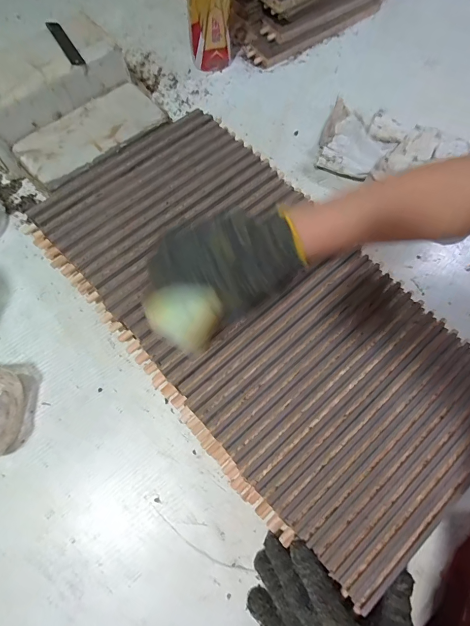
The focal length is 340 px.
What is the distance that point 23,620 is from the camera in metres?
0.342

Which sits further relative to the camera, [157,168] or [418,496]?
[157,168]

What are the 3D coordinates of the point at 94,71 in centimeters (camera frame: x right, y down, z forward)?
(-19.5, -33.4, 46.7)

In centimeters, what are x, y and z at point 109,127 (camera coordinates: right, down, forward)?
(-17.6, -25.9, 47.2)

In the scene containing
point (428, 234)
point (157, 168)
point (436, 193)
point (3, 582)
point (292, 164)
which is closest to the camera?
point (436, 193)

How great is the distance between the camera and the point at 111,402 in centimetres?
41.2

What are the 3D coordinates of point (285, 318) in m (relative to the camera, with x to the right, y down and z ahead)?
(0.060, 0.007, 0.402)

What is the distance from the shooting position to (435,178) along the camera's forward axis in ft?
0.938

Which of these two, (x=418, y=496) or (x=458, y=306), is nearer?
(x=418, y=496)

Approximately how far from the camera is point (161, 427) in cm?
40.5

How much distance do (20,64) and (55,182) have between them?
0.169 metres

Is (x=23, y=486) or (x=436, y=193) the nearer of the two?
(x=436, y=193)

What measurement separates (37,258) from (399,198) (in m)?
0.455

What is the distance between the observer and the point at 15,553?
35.9 cm

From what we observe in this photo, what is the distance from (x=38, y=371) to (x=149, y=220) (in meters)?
0.235

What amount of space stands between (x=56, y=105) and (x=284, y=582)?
0.638 metres

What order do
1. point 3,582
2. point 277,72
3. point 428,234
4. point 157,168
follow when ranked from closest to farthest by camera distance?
point 428,234 → point 3,582 → point 157,168 → point 277,72

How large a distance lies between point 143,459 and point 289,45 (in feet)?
2.384

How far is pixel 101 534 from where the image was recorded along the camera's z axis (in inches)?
14.49

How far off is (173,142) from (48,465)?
44.5 cm

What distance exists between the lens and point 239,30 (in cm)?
61.7

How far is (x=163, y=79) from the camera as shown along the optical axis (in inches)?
23.34

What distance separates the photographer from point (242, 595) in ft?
1.155
